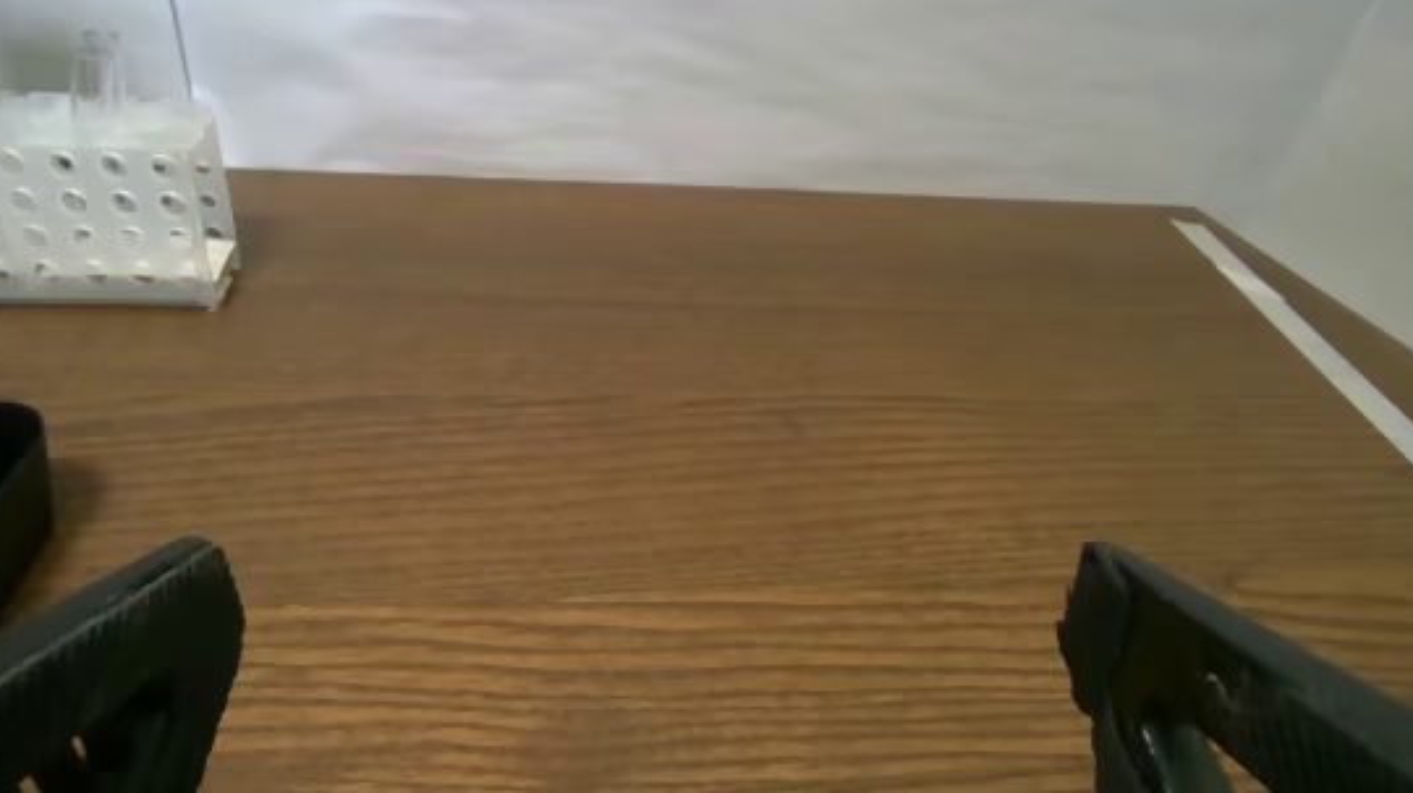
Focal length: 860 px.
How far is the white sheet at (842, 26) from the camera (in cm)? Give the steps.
Real size ≈ 83.1 cm
Edge pixels: (184, 26), (1354, 26)
Size in pixels = 1354 − 184 = 1170 px
Depth = focal length × real size ÷ size in pixels = 860 × 83.1 ÷ 1170 = 61.1 cm
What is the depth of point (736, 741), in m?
0.271
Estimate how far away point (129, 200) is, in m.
0.416
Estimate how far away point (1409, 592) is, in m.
0.359
